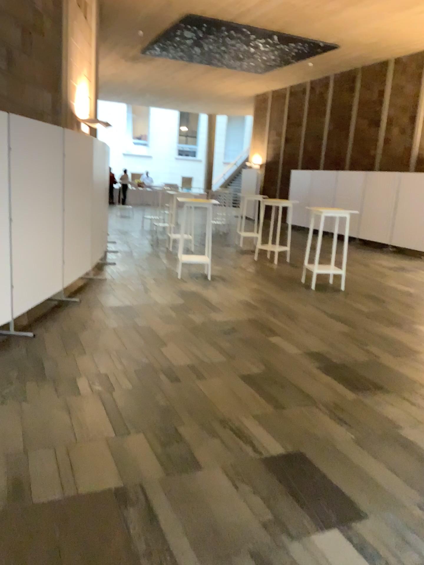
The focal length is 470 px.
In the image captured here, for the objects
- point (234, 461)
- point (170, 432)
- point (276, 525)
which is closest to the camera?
point (276, 525)

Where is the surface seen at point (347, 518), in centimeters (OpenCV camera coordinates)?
(63, 112, 222)

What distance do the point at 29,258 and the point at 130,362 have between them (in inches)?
59.2

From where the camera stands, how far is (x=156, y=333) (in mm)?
4633

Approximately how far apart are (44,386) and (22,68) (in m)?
3.18

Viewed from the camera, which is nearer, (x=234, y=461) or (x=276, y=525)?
(x=276, y=525)

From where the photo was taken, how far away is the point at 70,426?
285 centimetres

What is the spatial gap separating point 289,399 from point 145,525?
5.23ft

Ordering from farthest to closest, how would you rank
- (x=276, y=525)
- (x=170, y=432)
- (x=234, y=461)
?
(x=170, y=432) > (x=234, y=461) > (x=276, y=525)

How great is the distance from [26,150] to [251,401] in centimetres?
297

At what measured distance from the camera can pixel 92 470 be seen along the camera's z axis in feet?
8.03

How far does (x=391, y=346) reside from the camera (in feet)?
15.2

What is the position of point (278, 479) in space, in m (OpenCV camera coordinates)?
(0.35, 1.05, 2.48)

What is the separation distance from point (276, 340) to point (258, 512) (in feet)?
8.38

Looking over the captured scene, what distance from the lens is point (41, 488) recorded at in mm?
2293

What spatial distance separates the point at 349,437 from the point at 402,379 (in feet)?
3.87

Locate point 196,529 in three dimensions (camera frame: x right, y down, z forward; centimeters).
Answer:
(-7, 111, 210)

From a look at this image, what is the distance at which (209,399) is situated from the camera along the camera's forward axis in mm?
3340

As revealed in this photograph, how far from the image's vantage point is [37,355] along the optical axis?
3.89 metres

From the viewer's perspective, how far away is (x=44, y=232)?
4.76 meters

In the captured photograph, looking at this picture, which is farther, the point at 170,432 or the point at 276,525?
the point at 170,432

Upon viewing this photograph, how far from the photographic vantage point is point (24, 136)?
13.8ft
